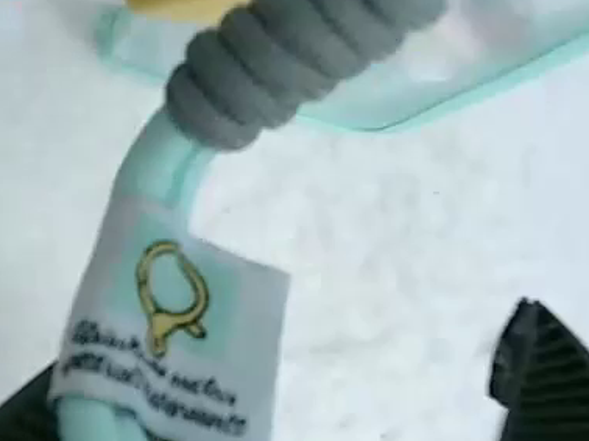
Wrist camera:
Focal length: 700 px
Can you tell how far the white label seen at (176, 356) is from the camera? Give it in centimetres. 10 centimetres.
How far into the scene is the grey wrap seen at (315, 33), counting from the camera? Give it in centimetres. 10 centimetres.
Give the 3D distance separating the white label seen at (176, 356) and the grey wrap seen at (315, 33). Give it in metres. 0.05 metres.
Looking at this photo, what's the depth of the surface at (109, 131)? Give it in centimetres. 27 centimetres.
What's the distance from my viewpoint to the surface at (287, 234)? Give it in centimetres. 30 centimetres.
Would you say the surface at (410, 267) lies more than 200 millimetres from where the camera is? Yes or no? Yes.
